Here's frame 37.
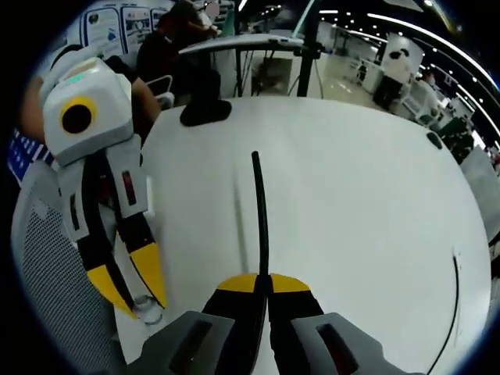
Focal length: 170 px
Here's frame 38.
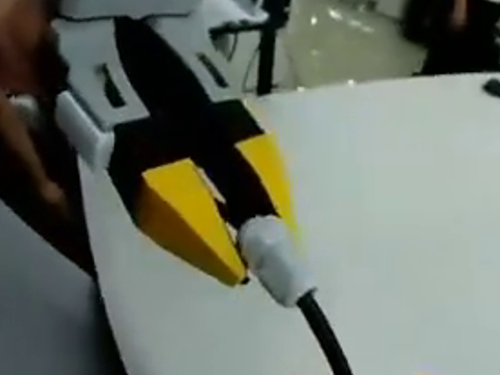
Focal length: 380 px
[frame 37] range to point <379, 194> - 7.9 inches.
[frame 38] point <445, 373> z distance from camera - 11.8 inches.
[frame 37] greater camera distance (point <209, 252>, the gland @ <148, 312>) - Point <209, 252>.
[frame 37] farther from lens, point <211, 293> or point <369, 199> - Point <369, 199>.
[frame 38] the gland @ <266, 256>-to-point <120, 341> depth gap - 7.9 inches.
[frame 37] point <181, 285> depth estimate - 5.3 inches.
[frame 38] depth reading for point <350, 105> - 26.4 inches.
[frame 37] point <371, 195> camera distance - 7.8 inches.
